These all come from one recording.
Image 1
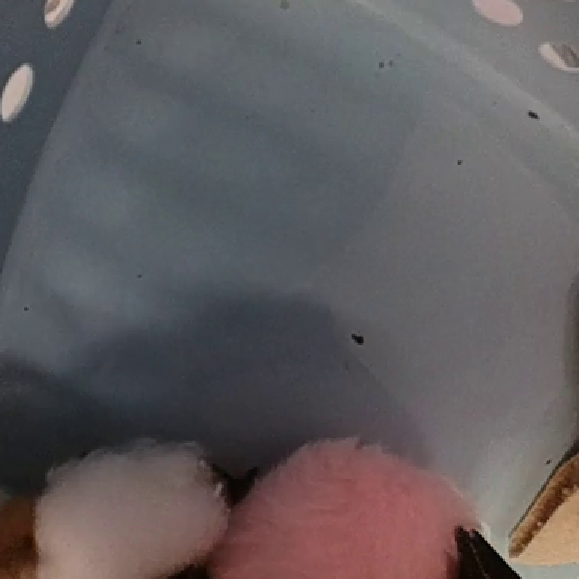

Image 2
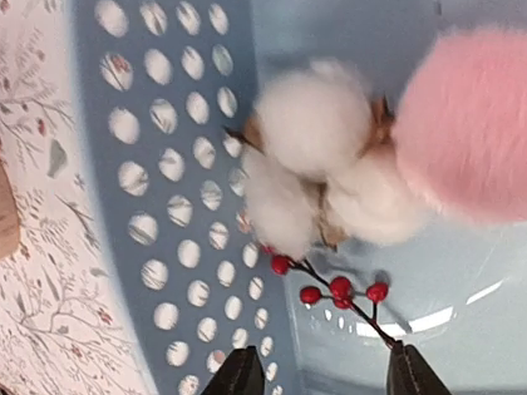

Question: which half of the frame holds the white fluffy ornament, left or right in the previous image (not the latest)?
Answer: Left.

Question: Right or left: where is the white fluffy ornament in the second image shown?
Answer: Right.

